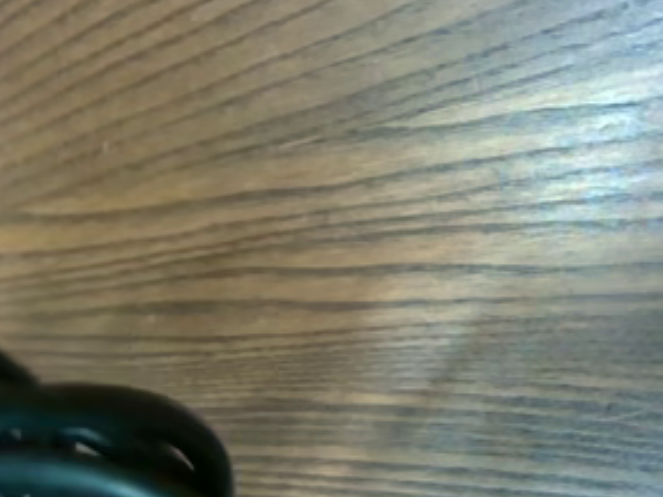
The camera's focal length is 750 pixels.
- Need to know how much deeper the spot at column 203, row 205 is than the spot at column 553, row 387. (in centimeters) Use a full sentence.
- Measured from the camera, the spot at column 203, row 205 sits behind the spot at column 553, row 387 by 3.7 cm.
- Is the spot at column 164, row 19 less than 49 cm from the camera?
- yes
- Tell me the distance from the viewpoint to the spot at column 627, row 456. (in centimeters) Use a full sentence.
- Seen from the camera, the spot at column 627, row 456 lies at a depth of 18.0 cm.
- Could you estimate how far the spot at column 599, row 380 is from the camera? (in centimeters) Use a full sentence.
- The camera is separated from the spot at column 599, row 380 by 18.0 cm.
- how far between the spot at column 627, row 456 and the spot at column 203, row 205
(in centimeters) Use a full sentence.
- The straight-line distance between the spot at column 627, row 456 and the spot at column 203, row 205 is 13.1 cm.
